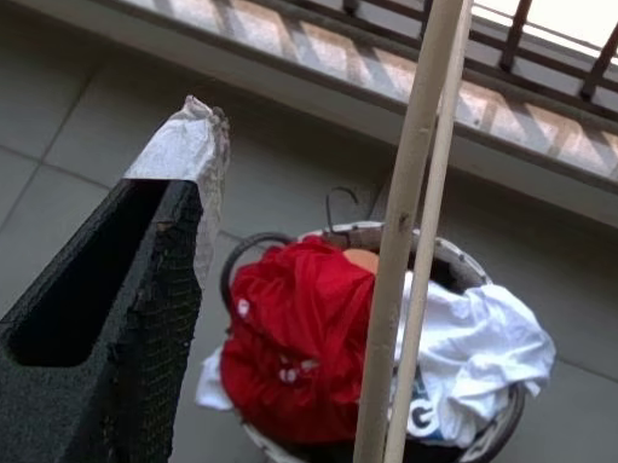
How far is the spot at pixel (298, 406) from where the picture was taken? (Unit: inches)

Roughly 37.4 inches

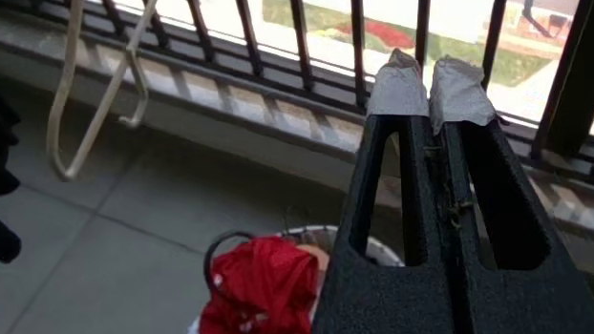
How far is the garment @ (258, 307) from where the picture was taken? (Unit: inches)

Roughly 40.0 inches

